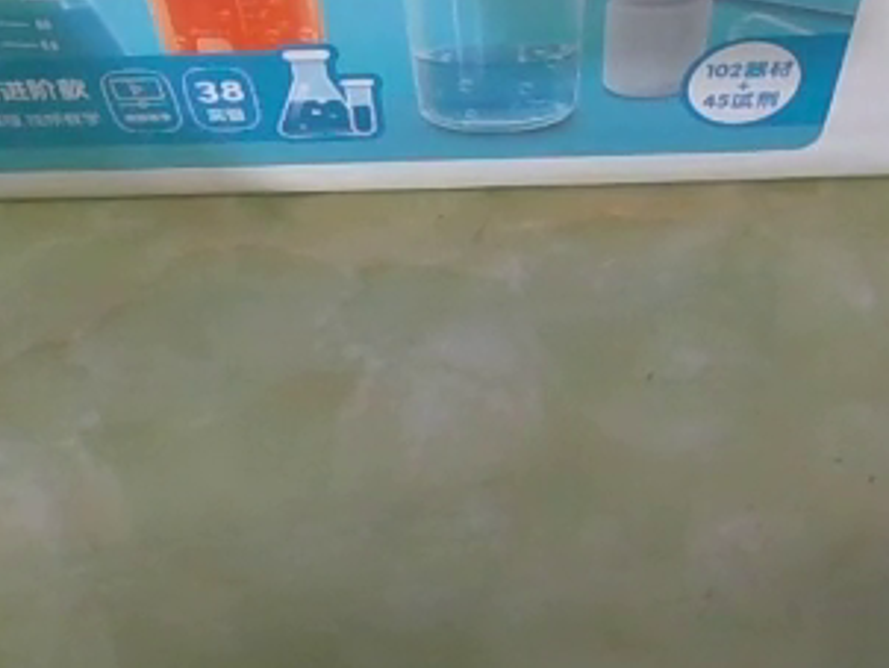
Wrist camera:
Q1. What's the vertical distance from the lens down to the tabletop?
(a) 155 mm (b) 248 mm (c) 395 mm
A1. a

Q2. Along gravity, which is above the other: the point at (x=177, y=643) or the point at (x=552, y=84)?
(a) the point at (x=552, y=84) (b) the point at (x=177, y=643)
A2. a

